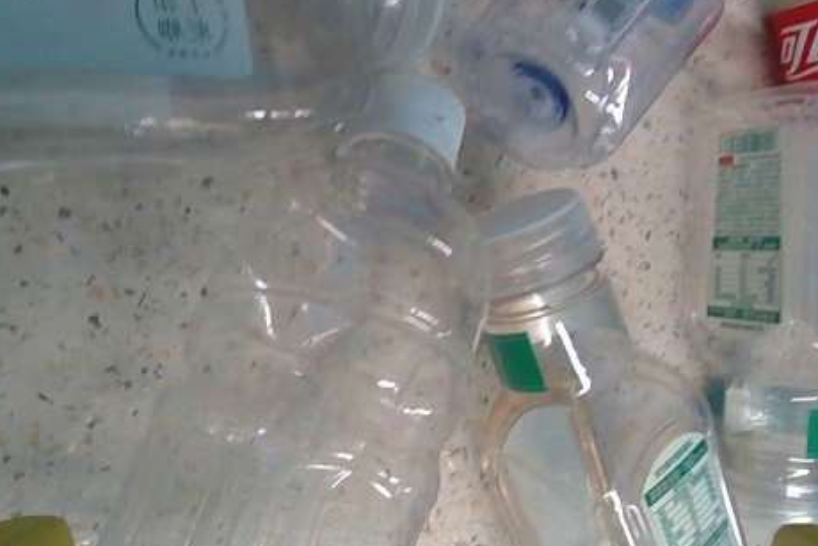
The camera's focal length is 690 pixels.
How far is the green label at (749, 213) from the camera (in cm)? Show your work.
Real span ≈ 7.1 cm
Endpoints: (743, 327), (754, 130)
Span in the image = √((754 - 743)² + (327 - 130)²) = 197 px
Depth = focal length · real span / span in the image = 690 · 7.1 / 197 = 24.9 cm
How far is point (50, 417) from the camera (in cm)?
16.2
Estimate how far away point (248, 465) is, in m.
0.187
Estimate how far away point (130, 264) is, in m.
0.169
